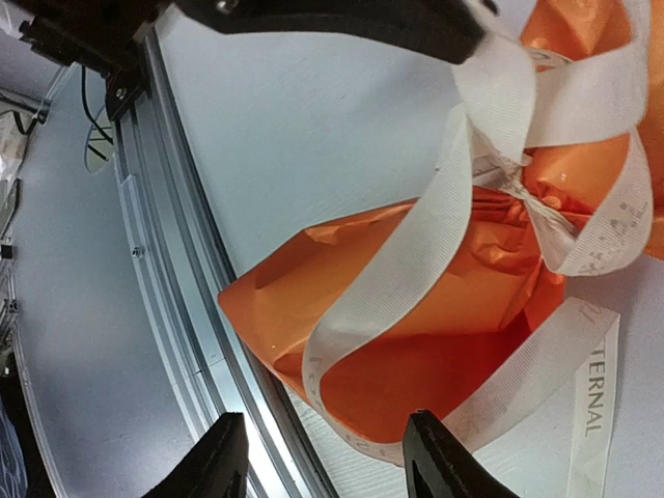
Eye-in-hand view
From the lens, the surface at <334, 372> is about 5.6in away.
A straight line from the surface at <386, 342> to the surface at <76, 399> would be 16.9in long.
Between the surface at <164, 331> and the surface at <51, 407>, the nearer to the camera turns out to be the surface at <164, 331>.
In terms of distance to the camera, between the surface at <386, 342> and the surface at <351, 40> the larger belongs to the surface at <351, 40>.
The straight-line distance between the surface at <351, 40> and the surface at <631, 300> is 10.0in.
The surface at <631, 300> has a depth from the camera of 5.6in.
The surface at <76, 399> is at a depth of 13.9in.
